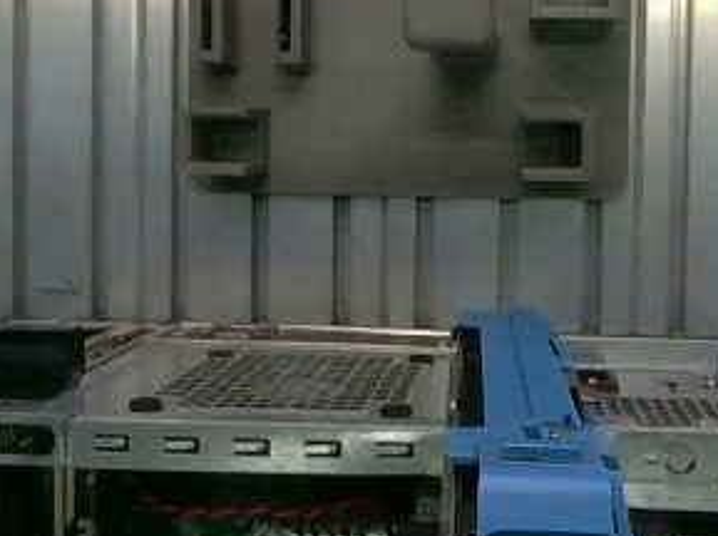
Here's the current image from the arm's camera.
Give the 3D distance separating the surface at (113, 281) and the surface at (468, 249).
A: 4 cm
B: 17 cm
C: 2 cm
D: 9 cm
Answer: B
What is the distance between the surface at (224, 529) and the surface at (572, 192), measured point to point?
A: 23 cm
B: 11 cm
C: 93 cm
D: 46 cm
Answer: A
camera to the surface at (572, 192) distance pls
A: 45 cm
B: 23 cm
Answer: A
